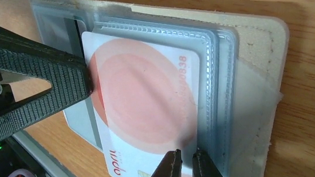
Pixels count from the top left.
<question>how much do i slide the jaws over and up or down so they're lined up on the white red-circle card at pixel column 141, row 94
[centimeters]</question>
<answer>Approximately 1.9 centimeters to the left and 2.5 centimeters up.</answer>
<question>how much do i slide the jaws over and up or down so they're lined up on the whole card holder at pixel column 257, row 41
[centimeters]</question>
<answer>Approximately 2.0 centimeters to the right and 5.3 centimeters up.</answer>
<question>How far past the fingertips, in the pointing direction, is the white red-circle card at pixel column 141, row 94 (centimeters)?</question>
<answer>1.2 centimeters from the fingertips.</answer>
